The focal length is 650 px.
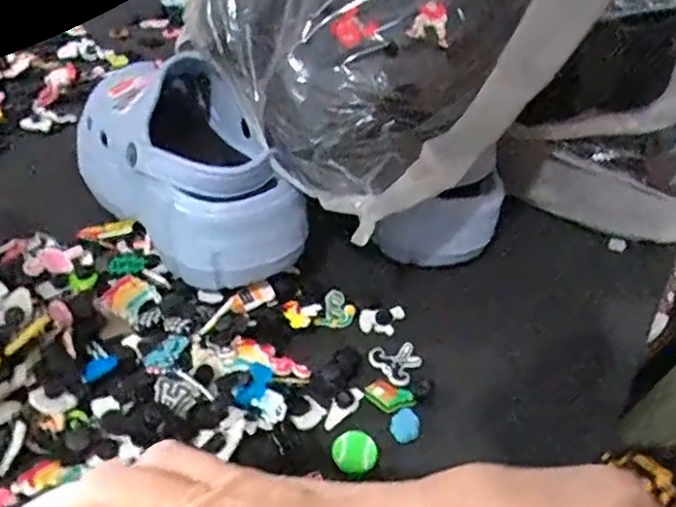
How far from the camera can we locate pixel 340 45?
1.149ft

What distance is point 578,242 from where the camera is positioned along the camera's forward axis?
541mm

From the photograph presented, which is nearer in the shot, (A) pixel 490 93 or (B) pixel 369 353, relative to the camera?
(A) pixel 490 93

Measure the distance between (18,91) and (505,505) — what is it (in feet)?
2.084

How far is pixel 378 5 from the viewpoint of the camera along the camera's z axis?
0.350m

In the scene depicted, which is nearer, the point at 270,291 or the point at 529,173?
the point at 270,291

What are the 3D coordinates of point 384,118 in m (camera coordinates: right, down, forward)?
(0.025, -0.072, 0.347)

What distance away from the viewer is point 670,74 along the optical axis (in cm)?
50.3

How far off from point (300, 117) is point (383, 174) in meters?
0.055

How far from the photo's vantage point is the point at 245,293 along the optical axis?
0.438 metres

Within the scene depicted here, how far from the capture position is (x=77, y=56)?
2.425 ft

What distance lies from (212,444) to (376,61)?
0.218 meters

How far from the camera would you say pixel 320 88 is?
0.351 m

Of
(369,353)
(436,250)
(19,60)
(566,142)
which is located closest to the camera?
(369,353)

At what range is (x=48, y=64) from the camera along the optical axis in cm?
71.1

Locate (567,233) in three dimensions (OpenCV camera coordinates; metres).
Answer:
(0.190, -0.017, 0.540)

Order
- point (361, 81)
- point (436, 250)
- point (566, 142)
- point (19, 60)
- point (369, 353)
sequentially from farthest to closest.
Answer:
point (19, 60), point (566, 142), point (436, 250), point (369, 353), point (361, 81)

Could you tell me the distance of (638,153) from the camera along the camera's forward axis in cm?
52.4

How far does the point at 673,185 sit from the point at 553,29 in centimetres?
23.3

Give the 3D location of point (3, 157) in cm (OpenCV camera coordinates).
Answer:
(-28.9, -8.3, 56.3)

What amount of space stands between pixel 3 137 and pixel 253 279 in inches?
12.19

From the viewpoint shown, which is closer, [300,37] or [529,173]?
[300,37]

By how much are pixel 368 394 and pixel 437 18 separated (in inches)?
8.43
